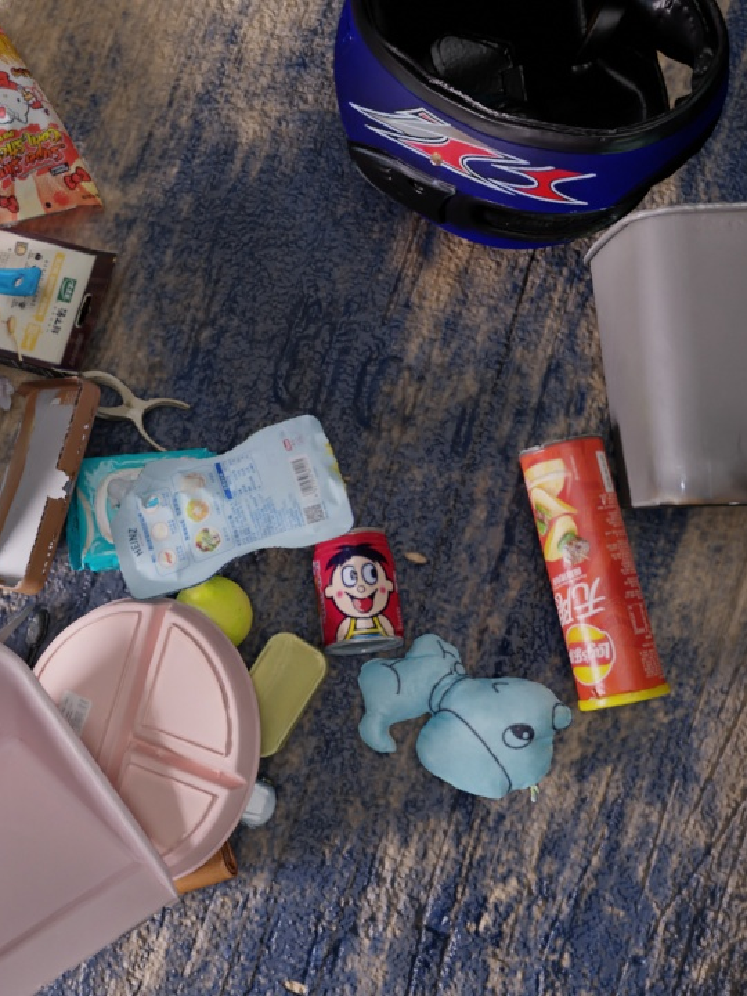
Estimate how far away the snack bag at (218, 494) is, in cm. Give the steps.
Edges: (113, 543), (338, 466)
Actual span across the line of sight ≈ 19.0 cm
Span in the image = √((338 − 113)² + (543 − 466)²) = 238 px
Focal length ≈ 1270 px
Distance = focal length × actual span / span in the image = 1270 × 19.0 / 238 = 101.4 cm
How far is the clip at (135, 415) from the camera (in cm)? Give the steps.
Edges: (79, 375), (168, 449)
Actual span across the line of sight ≈ 9.9 cm
Span in the image = √((168 − 79)² + (449 − 375)²) = 116 px
Distance = focal length × actual span / span in the image = 1270 × 9.9 / 116 = 108.4 cm
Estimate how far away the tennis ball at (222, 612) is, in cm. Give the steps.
Edges: (179, 592), (243, 642)
Actual span across the line of sight ≈ 6.6 cm
Span in the image = √((243 − 179)² + (642 − 592)²) = 81 px
Distance = focal length × actual span / span in the image = 1270 × 6.6 / 81 = 103.5 cm
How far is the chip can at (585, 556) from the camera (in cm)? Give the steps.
Edges: (559, 441), (623, 705)
Actual span across the line of sight ≈ 21.9 cm
Span in the image = √((623 − 559)² + (705 − 441)²) = 272 px
Distance = focal length × actual span / span in the image = 1270 × 21.9 / 272 = 102.3 cm
